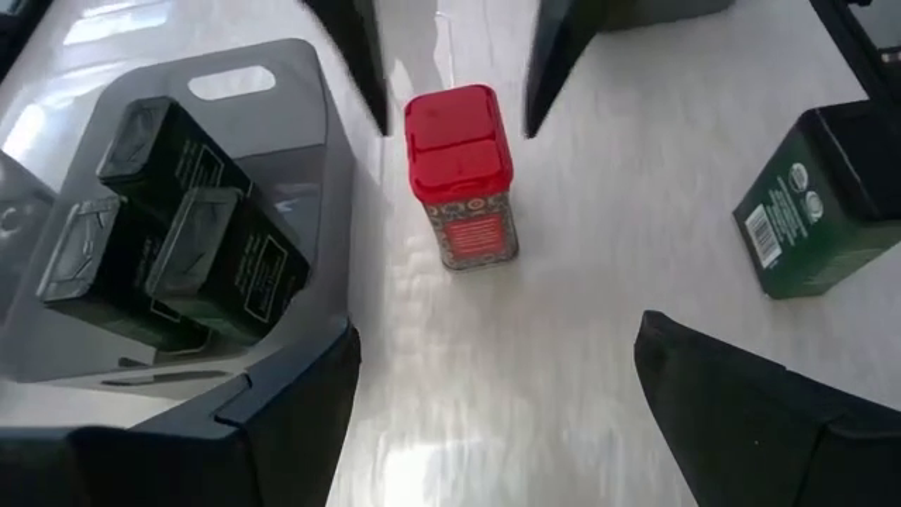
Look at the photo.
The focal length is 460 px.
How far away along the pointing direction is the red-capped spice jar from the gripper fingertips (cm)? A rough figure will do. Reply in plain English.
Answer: 11 centimetres or so.
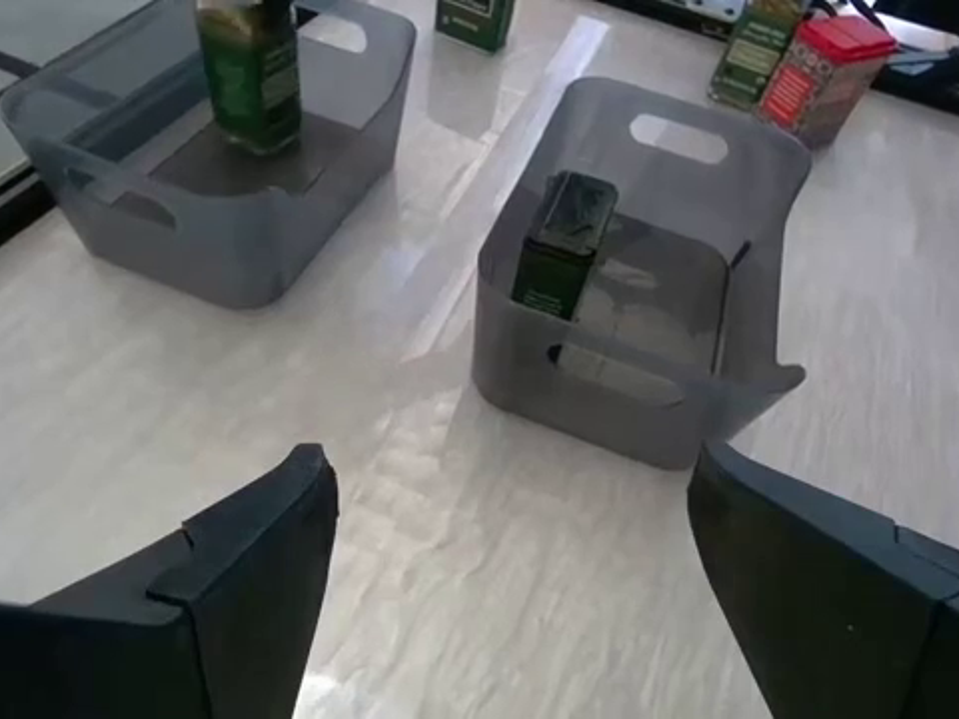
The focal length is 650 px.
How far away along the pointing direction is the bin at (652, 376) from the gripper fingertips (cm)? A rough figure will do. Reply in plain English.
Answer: 15 centimetres or so.
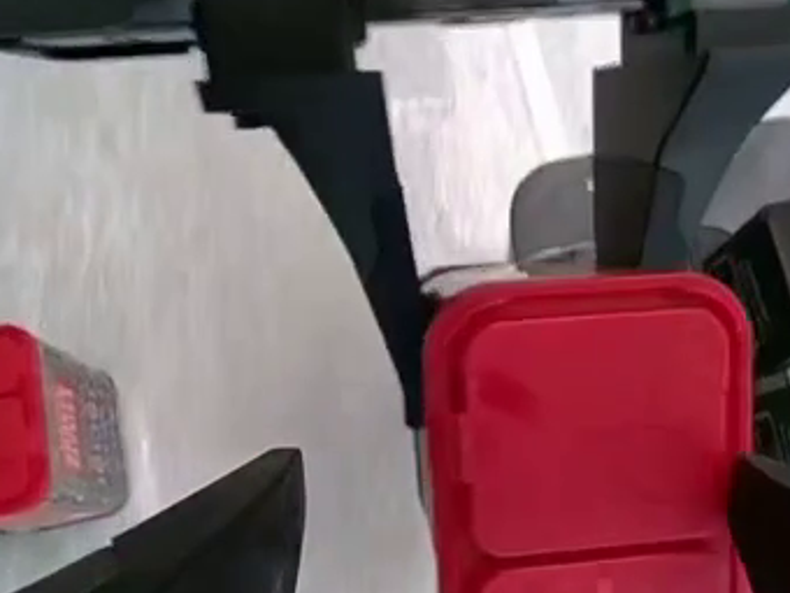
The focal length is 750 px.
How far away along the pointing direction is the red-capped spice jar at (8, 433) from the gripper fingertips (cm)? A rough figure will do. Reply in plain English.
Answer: 13 centimetres or so.
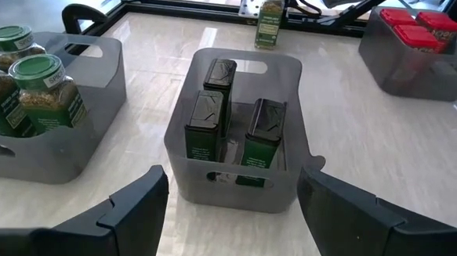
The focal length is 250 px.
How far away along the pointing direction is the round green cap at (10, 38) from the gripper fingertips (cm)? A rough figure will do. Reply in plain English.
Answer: 20 centimetres or so.
